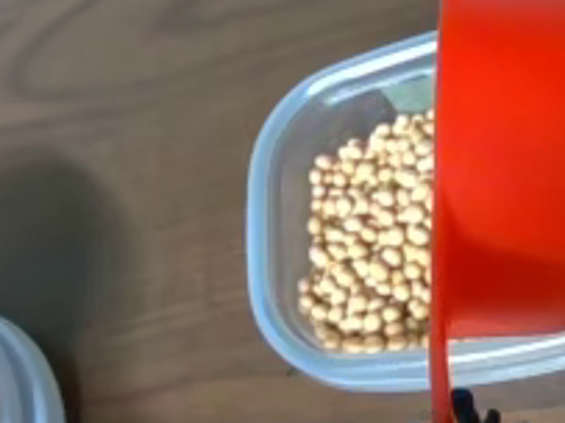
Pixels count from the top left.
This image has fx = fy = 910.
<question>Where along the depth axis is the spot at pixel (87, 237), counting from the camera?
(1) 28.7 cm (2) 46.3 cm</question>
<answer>(2) 46.3 cm</answer>
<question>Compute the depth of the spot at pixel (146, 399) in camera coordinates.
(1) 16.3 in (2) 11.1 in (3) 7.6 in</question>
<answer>(1) 16.3 in</answer>
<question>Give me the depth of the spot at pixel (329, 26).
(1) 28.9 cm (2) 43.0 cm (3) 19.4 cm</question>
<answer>(2) 43.0 cm</answer>
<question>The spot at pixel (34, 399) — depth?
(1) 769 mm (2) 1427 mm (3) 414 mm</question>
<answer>(3) 414 mm</answer>
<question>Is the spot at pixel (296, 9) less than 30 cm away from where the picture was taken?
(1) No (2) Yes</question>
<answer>(1) No</answer>
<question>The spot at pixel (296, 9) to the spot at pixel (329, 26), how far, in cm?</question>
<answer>2.3 cm.</answer>
